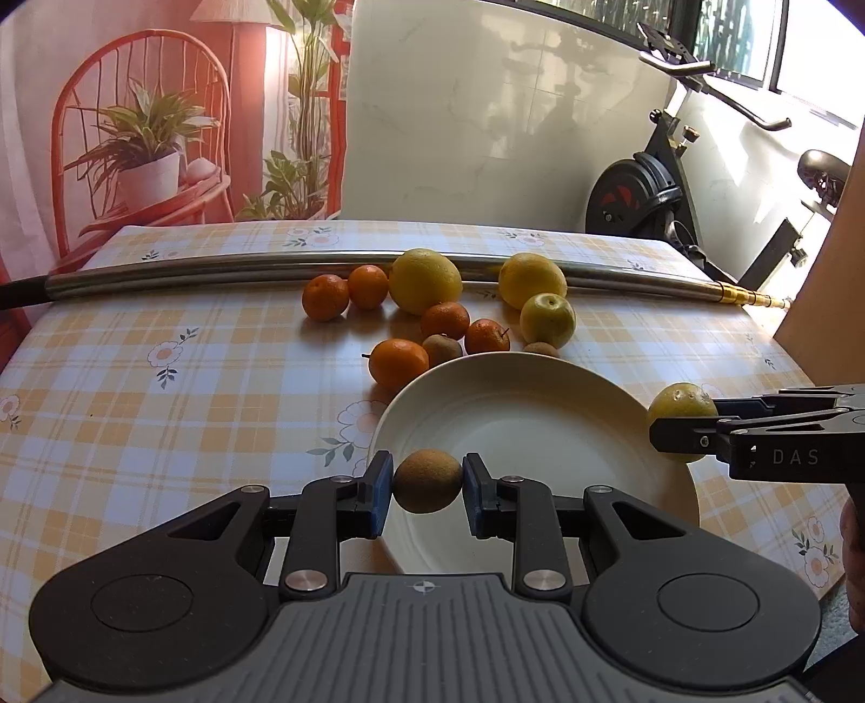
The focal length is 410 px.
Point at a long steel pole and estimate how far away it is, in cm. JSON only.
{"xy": [217, 273], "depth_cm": 33.7}
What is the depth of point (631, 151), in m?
1.38
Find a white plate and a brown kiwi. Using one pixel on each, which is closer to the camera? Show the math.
White plate: pixel (541, 411), depth ≈ 26.8 cm
Brown kiwi: pixel (427, 481), depth ≈ 13.6 cm
Compare the depths: 13.6 < 26.8
Closer to the camera: brown kiwi
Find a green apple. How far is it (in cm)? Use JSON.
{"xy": [547, 318], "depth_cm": 30.2}
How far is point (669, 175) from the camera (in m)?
0.98
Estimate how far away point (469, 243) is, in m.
0.47
